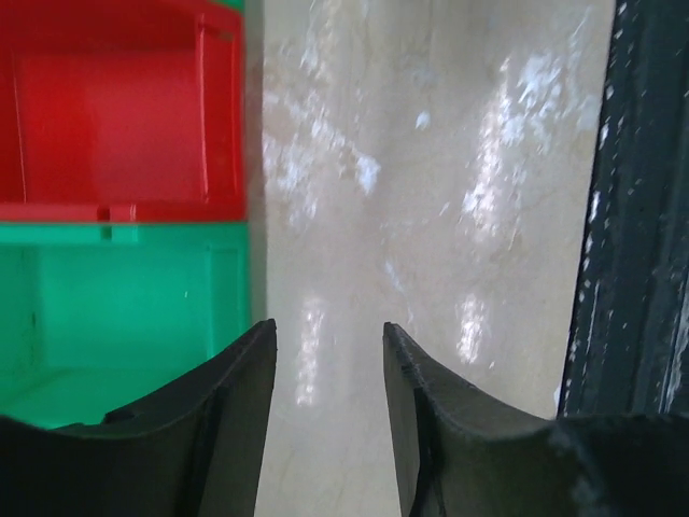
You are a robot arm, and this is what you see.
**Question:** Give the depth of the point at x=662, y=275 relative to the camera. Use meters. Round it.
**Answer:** About 0.26 m.

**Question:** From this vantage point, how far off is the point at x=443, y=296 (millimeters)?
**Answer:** About 279 mm.

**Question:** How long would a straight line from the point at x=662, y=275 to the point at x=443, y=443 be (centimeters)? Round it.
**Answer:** About 27 cm.

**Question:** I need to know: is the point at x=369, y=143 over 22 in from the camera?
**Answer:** No.

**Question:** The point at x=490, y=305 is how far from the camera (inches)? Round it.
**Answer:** About 11 in.

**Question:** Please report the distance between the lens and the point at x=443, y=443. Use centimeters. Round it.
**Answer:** About 6 cm.

